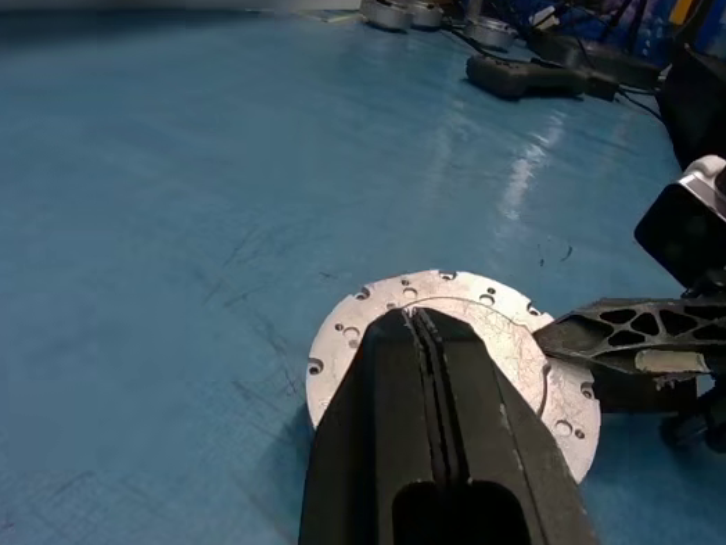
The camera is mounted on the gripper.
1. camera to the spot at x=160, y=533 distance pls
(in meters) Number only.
0.154
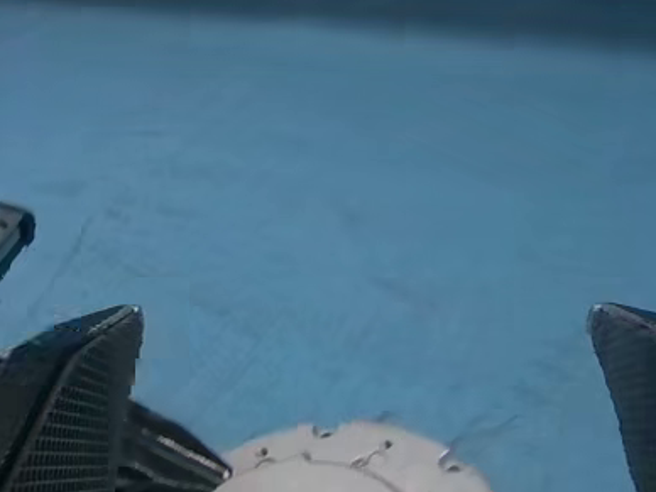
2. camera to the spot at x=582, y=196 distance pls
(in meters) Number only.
0.321
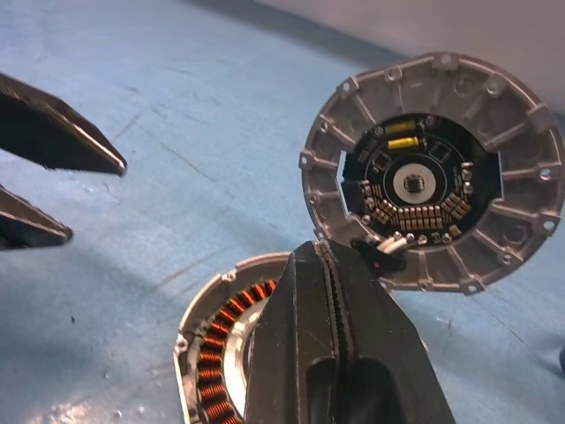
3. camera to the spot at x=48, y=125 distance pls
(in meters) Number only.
0.122
